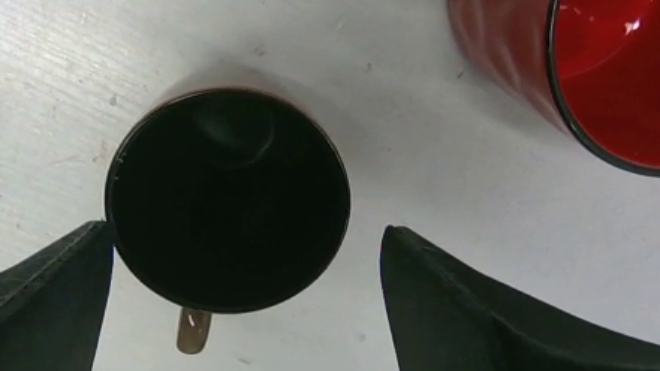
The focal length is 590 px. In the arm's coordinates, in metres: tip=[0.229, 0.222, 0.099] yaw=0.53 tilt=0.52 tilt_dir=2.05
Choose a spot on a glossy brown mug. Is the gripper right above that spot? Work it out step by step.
Glossy brown mug: at (228, 189)
Where the gripper would land: (242, 131)
Gap right in the image ~ -0.006 m
Gap up in the image ~ -0.020 m
Image right, in the arm's axes = (cos(yaw), sin(yaw)) = (cos(0.53), sin(0.53)) = (0.863, 0.506)
Image up, in the arm's axes = (-sin(yaw), cos(yaw)) = (-0.506, 0.863)
Move = gap right * image right + gap up * image up = -0.006 * (0.863, 0.506) + (-0.020) * (-0.506, 0.863) = (0.005, -0.020) m
Goal = tip + move = (0.229, 0.222) + (0.005, -0.020) = (0.234, 0.202) m
Length of the move = sqrt(0.005**2 + (-0.020)**2) = 0.021 m
Lined up (within 0.02 m)? 0.021 >= 0.02, so no
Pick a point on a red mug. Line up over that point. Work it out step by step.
Red mug: at (597, 6)
Where the gripper would land: (242, 131)
Gap right in the image ~ 0.134 m
Gap up in the image ~ 0.049 m
Image right, in the arm's axes = (cos(yaw), sin(yaw)) = (cos(0.53), sin(0.53)) = (0.863, 0.506)
Image up, in the arm's axes = (-sin(yaw), cos(yaw)) = (-0.506, 0.863)
Move = gap right * image right + gap up * image up = 0.134 * (0.863, 0.506) + 0.049 * (-0.506, 0.863) = (0.091, 0.110) m
Goal = tip + move = (0.229, 0.222) + (0.091, 0.110) = (0.320, 0.332) m
Length of the move = sqrt(0.091**2 + 0.110**2) = 0.143 m
Already lined up (within 0.02 m)? 0.143 >= 0.02, so no
